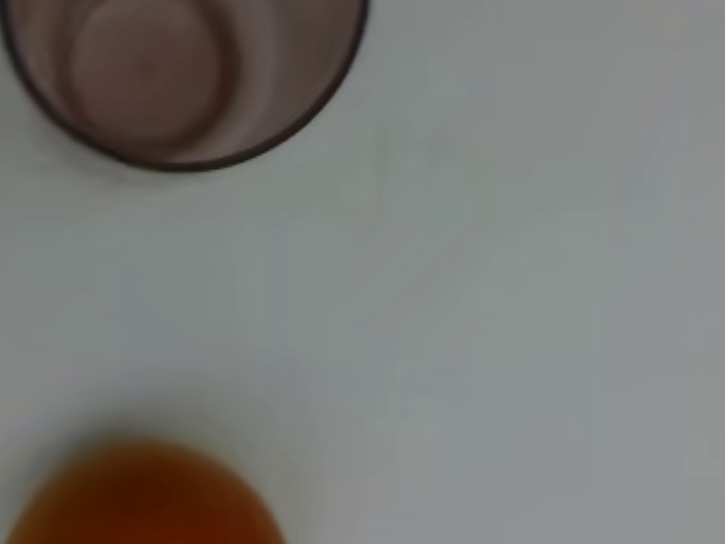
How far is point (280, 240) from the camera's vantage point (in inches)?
13.95

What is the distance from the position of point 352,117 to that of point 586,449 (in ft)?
0.340

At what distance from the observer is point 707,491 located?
381 millimetres

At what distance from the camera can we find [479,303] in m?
0.367

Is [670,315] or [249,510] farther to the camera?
[670,315]

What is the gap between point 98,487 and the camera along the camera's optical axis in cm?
30.9

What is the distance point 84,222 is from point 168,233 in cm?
2.1

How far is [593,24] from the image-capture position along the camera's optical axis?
14.64 inches

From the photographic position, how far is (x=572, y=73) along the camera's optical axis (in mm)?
371

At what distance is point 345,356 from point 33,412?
7.8 centimetres

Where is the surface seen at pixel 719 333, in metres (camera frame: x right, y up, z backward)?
(0.092, -0.015, -0.381)

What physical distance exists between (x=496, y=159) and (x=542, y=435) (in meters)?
0.071

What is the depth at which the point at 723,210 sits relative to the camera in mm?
380

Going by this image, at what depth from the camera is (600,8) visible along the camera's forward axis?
0.372 metres

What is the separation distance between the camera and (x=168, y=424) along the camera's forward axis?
0.349 meters

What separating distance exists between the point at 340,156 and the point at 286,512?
8.9 centimetres

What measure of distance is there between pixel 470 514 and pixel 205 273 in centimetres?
9.0

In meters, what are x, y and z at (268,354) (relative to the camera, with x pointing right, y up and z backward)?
(-0.023, -0.021, -0.354)

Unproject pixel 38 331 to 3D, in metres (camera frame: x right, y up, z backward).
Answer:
(-0.079, -0.015, -0.342)
